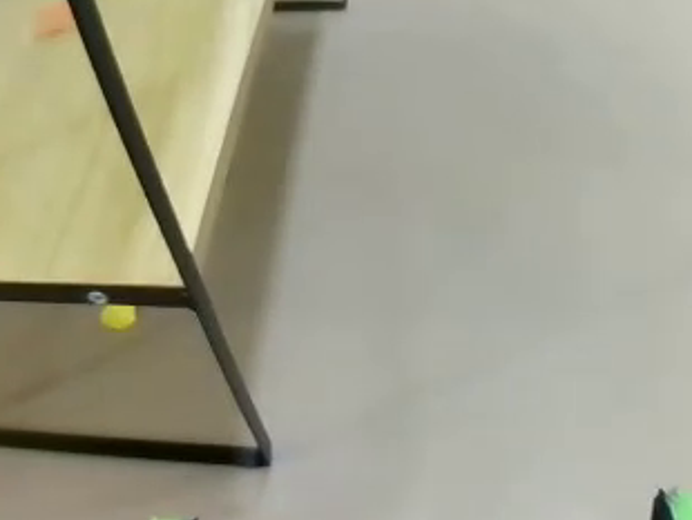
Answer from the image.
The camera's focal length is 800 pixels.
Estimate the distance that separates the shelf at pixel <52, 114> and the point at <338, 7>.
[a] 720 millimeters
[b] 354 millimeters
[b]
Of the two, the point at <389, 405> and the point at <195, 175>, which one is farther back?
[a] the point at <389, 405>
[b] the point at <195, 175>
[a]
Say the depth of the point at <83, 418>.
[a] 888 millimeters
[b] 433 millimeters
[b]
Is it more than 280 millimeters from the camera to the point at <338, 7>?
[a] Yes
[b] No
[a]
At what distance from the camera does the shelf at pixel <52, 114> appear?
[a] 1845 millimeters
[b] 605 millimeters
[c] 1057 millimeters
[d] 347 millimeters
[d]
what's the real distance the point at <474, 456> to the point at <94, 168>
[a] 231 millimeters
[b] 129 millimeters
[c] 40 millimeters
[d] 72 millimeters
[a]
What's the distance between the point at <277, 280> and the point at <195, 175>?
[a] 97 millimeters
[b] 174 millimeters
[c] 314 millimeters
[b]
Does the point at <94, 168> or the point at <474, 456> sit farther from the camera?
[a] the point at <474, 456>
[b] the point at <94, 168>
[a]
